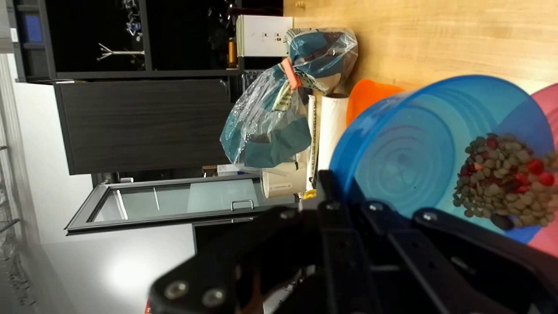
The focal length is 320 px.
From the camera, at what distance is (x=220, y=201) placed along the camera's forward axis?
432.5 centimetres

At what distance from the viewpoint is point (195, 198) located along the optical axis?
14.203 feet

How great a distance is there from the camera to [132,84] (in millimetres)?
1282

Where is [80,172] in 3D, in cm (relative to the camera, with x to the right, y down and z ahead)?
(-84.4, 6.6, 135.6)

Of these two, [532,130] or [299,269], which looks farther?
[532,130]

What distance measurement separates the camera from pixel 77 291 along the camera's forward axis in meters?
3.888

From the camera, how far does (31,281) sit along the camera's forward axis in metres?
3.747

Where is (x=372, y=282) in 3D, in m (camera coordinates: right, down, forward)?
(0.023, 0.031, 0.079)

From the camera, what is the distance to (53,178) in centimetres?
349.4

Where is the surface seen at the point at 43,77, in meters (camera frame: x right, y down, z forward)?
(-0.899, -0.303, 1.218)

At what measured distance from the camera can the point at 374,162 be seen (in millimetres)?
204

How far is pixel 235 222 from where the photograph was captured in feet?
13.308

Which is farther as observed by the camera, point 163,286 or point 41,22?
point 41,22

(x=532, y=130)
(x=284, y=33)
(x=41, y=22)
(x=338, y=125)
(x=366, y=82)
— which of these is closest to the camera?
(x=532, y=130)

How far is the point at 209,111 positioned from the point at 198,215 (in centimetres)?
289.6

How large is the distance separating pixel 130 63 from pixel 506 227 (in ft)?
4.699

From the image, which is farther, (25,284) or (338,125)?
(25,284)

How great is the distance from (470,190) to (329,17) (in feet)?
1.795

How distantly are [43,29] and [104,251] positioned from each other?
334.5 centimetres

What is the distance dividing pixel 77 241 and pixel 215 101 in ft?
11.136

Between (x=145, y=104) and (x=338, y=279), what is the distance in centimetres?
137.7

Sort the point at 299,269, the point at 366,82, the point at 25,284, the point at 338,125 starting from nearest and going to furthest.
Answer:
the point at 299,269 → the point at 366,82 → the point at 338,125 → the point at 25,284

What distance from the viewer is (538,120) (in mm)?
164
